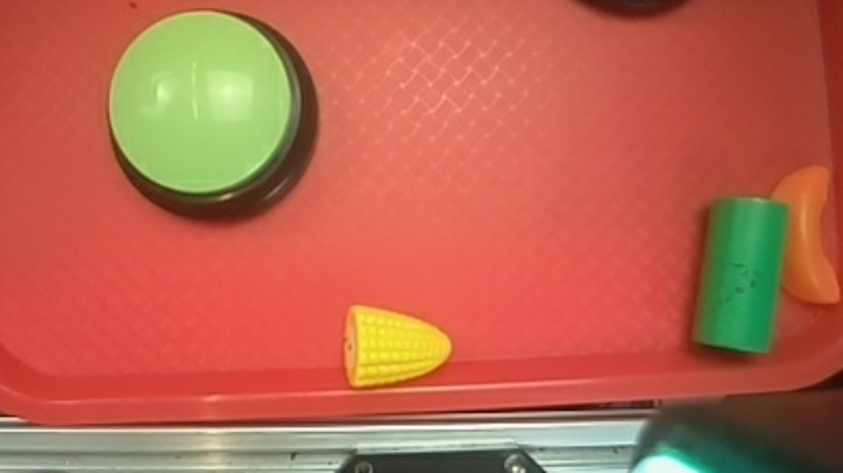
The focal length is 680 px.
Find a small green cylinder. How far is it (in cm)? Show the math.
Pixel: (748, 226)
Opposite edges: (731, 350), (751, 198)
Size in pixels = √((751 − 731)² + (350 − 198)²) = 153 px
Real size ≈ 6.3 cm
Distance from the camera = focal length × real size ÷ size in pixels = 680 × 6.3 ÷ 153 = 28.0 cm
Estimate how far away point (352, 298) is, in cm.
30.5
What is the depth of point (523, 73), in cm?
30.9
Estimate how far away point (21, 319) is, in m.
0.30
